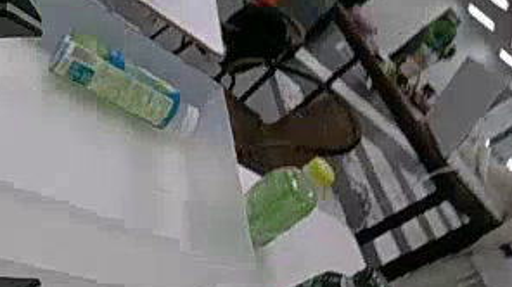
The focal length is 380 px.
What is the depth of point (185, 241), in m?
0.401
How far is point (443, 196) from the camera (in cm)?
103.6
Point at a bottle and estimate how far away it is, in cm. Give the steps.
Pixel: (123, 89)
Endpoints: (57, 45), (179, 112)
Size in pixels = √((179 - 57)² + (112 - 45)²) = 139 px
Actual size ≈ 15.0 cm
Distance from the camera = focal length × actual size / size in pixels = 380 × 15.0 / 139 = 41.0 cm
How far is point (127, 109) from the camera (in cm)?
43.6
